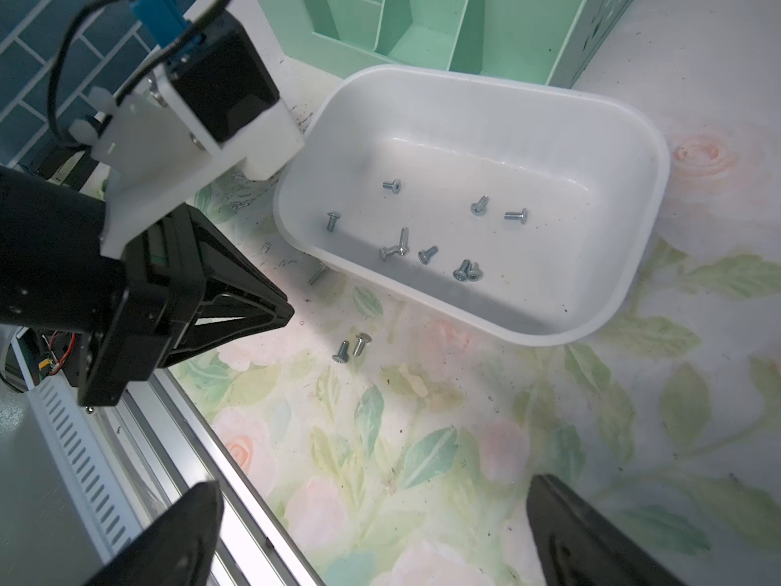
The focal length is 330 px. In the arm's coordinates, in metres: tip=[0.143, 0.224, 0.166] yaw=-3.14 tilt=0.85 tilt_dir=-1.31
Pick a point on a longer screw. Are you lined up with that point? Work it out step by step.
Longer screw: pixel (460, 273)
Spot straight below the gripper: (427, 455)
Offset right in the picture ~ 0.034 m
Offset up in the picture ~ 0.127 m
Picture right, in the arm's axes = (cos(yaw), sin(yaw)) = (cos(-3.14), sin(-3.14)) = (-1.000, -0.002)
Picture up, in the arm's axes = (-sin(yaw), cos(yaw)) = (0.002, -1.000)
Move = offset right * picture right + offset up * picture up = 0.034 * (-1.000, -0.002) + 0.127 * (0.002, -1.000) = (-0.034, -0.127) m
Goal = tip + move = (0.143, 0.224) + (-0.034, -0.127) = (0.109, 0.097) m
Distance to move = sqrt((-0.034)**2 + (-0.127)**2) = 0.131 m
Lined up (within 0.02 m)? 0.131 >= 0.02, so no
